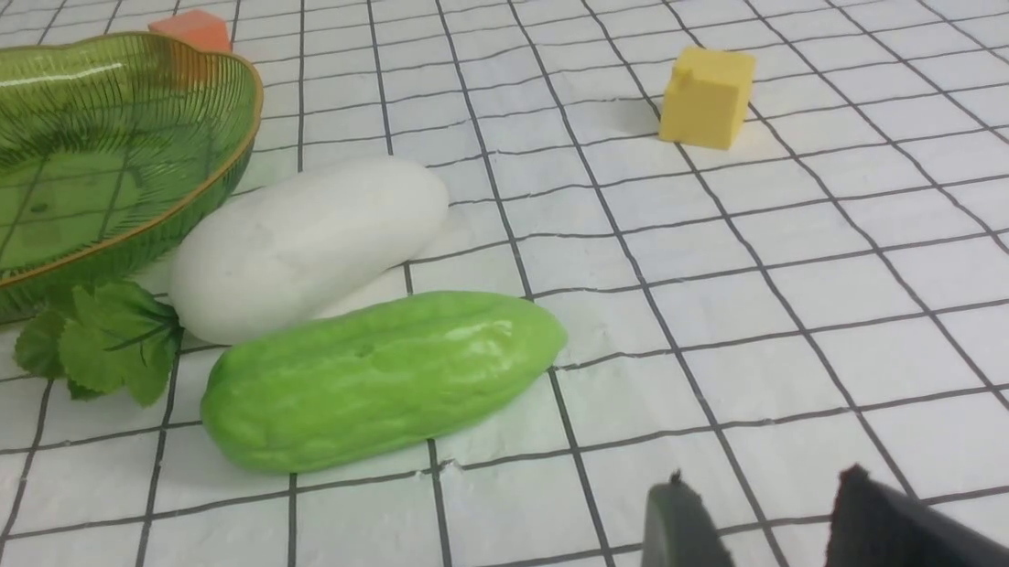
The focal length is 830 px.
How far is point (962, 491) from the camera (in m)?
0.252
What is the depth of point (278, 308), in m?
0.319
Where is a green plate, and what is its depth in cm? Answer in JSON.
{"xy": [20, 183], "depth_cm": 44.8}
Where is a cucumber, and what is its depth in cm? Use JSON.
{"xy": [387, 375], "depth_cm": 26.1}
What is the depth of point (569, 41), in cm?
52.6
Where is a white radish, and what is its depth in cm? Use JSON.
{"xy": [305, 241], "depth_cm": 31.7}
